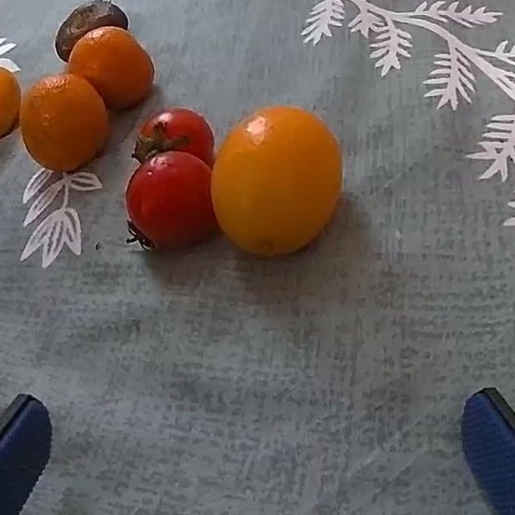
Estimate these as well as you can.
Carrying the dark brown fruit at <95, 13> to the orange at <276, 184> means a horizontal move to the right in the frame.
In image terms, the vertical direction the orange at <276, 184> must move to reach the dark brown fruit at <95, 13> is up.
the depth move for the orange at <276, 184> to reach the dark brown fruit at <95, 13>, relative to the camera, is farther
